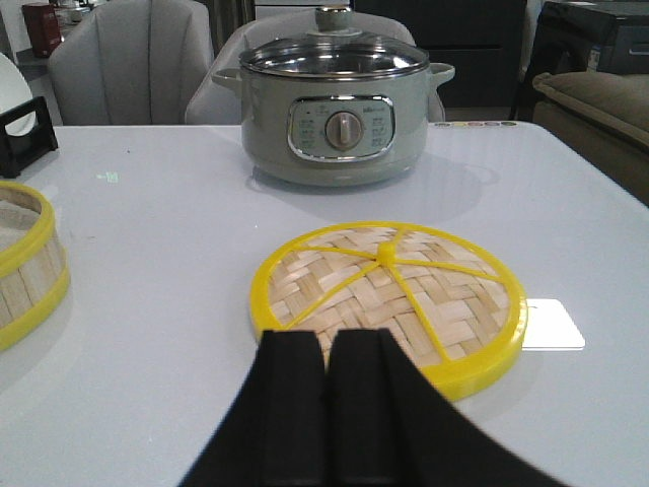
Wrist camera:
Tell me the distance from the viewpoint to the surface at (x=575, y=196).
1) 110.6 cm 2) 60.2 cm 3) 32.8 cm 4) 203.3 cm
2
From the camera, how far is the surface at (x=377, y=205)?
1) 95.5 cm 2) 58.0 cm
2
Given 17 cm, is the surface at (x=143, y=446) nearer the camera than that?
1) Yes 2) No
2
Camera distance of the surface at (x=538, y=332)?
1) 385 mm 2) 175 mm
1
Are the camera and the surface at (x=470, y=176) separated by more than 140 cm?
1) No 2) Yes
1
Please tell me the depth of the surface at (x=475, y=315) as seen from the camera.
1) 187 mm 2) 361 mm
2
